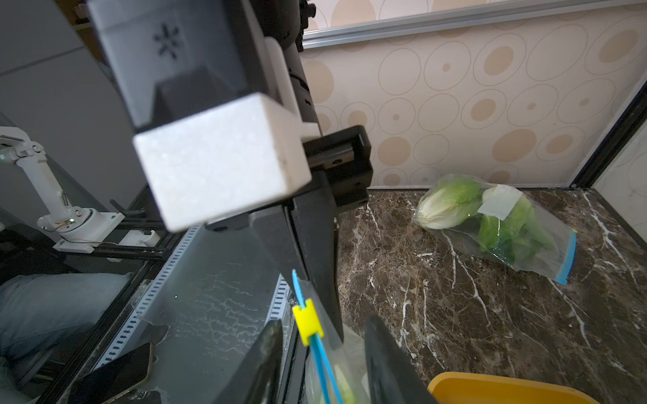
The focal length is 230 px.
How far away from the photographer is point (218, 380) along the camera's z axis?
0.46 metres

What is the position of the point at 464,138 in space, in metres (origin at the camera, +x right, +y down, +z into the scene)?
(0.421, -0.169, 0.668)

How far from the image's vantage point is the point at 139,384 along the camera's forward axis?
0.47m

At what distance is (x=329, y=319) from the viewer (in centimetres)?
12.0

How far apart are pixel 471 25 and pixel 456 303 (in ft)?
1.80

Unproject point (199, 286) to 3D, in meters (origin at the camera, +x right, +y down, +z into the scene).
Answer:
(-0.334, 0.219, 0.613)

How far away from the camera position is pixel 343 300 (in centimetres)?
53.1

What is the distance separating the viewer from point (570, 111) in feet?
1.90

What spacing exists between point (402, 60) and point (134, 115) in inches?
25.34

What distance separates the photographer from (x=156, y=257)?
2.276ft

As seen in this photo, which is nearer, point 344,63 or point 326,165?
point 326,165

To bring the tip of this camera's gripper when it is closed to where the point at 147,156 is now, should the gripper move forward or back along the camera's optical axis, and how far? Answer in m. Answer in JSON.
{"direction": "back", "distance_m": 0.046}

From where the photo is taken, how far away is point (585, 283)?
47.7cm

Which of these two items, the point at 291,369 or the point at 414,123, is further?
the point at 414,123

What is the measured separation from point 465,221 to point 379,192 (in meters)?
0.26

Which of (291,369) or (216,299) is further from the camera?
(216,299)

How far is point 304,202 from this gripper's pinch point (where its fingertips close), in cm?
5.6

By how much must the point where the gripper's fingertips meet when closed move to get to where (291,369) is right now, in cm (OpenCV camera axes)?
(-6.3, 26.7, 36.0)

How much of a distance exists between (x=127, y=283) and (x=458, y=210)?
3.078ft

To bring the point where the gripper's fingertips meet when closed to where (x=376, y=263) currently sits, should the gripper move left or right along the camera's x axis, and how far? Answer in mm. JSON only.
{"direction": "right", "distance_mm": 140}

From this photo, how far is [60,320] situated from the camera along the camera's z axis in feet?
2.04

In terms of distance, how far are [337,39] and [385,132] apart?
274 millimetres

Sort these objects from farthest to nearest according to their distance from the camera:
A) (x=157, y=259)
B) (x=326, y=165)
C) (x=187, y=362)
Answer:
(x=157, y=259), (x=187, y=362), (x=326, y=165)

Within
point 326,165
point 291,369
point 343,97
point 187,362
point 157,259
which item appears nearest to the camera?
point 326,165

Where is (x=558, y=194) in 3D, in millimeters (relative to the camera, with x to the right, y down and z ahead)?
(671, -14, 640)

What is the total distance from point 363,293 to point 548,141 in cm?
65.6

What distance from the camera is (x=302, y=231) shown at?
0.12 m
